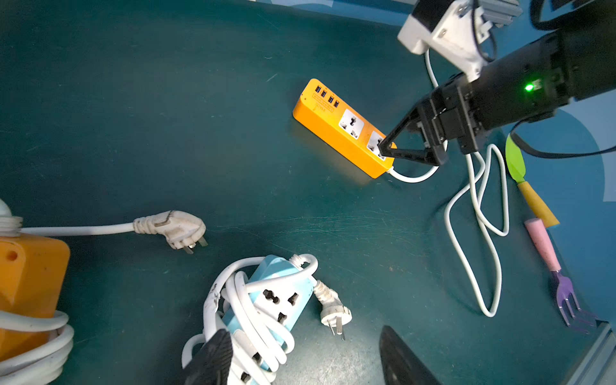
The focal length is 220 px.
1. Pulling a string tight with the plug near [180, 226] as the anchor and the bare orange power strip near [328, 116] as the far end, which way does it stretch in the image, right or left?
right
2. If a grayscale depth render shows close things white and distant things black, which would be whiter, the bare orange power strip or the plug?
the plug
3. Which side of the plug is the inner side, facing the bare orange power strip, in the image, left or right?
right
